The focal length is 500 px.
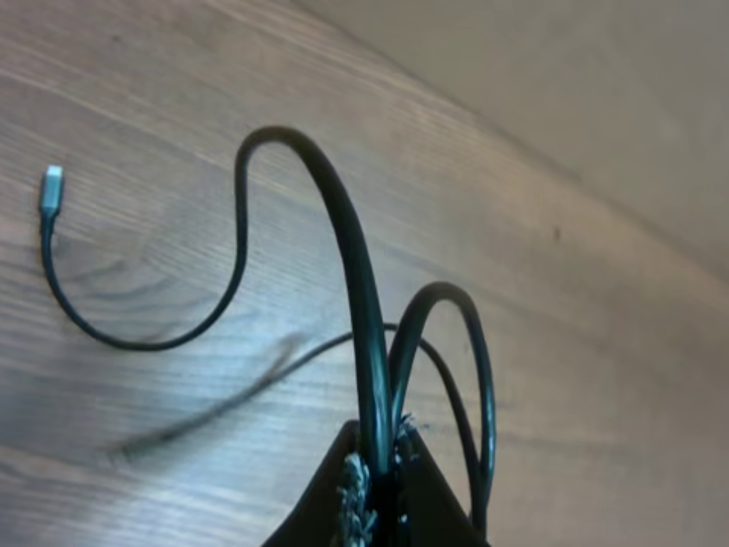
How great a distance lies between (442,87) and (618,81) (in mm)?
153

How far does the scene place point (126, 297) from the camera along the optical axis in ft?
1.08

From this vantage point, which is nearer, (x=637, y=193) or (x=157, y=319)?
(x=157, y=319)

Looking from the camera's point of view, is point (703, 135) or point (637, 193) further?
point (637, 193)

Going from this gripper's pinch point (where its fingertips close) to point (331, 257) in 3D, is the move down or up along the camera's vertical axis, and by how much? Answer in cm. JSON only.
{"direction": "up", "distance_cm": 4.6}

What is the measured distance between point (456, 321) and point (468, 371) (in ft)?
0.15

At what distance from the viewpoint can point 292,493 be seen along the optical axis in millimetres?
348

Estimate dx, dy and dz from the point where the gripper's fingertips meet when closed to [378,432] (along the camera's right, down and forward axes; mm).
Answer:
(-1, -8, -15)

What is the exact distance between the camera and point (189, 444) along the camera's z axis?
1.073ft

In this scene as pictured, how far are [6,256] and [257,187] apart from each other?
16.2cm

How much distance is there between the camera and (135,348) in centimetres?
32.4

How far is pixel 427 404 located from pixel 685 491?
0.34 metres

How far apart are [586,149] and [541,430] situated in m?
0.28

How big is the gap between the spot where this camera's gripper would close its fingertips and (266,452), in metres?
0.28

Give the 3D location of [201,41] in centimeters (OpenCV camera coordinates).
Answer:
(-12.4, -17.6, 38.1)

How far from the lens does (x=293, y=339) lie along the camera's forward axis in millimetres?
369

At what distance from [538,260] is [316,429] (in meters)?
0.27

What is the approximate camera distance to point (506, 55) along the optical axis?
40.9cm

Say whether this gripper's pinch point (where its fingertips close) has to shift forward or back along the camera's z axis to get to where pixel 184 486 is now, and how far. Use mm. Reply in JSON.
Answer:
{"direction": "forward", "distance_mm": 226}

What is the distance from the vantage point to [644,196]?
526 millimetres

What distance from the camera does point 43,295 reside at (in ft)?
1.01

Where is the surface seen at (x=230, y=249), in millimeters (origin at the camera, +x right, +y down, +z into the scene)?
(-96, -17, 361)

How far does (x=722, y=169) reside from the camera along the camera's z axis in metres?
0.46

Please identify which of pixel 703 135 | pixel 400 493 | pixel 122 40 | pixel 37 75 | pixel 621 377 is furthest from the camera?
pixel 621 377

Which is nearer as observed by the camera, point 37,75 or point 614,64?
point 37,75

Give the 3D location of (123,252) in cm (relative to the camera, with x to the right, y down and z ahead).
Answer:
(-15.8, -1.3, 33.2)

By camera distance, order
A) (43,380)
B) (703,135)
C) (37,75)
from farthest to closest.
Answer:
1. (703,135)
2. (37,75)
3. (43,380)
